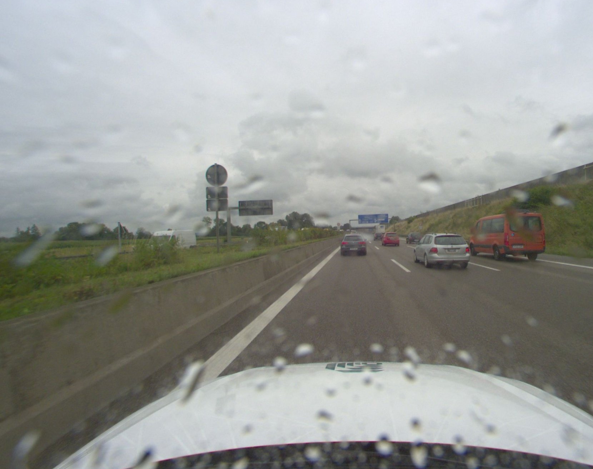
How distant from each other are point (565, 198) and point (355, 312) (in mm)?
37584

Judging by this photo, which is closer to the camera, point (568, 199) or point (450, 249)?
point (450, 249)

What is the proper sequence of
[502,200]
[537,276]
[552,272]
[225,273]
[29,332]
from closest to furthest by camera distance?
[29,332]
[225,273]
[537,276]
[552,272]
[502,200]

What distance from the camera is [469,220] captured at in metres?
56.6

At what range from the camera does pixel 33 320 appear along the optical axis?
2.95m

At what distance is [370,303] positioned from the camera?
282 inches

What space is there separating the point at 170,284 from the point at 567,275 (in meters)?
11.7

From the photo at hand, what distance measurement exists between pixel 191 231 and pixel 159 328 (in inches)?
1340

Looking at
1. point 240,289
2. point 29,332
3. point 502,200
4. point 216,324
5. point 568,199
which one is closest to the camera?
point 29,332

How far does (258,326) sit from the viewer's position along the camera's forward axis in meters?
5.83

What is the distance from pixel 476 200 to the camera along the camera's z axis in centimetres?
6794

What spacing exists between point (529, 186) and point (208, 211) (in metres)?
49.9

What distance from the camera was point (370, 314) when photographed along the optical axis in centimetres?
634

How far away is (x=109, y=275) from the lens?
20.7 feet

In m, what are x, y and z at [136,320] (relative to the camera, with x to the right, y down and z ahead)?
(-1.69, 0.92, 4.12)

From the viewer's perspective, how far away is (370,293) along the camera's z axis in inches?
331

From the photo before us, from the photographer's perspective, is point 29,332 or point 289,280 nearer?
point 29,332

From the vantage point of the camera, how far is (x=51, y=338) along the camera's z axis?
3107mm

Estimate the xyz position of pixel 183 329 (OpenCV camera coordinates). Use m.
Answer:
(-1.45, 1.24, 4.93)

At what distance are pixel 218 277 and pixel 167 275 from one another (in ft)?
3.51

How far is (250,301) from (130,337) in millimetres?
3819

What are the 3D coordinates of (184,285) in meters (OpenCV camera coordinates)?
(-1.53, 0.72, 5.25)

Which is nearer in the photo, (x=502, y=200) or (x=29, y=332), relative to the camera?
(x=29, y=332)
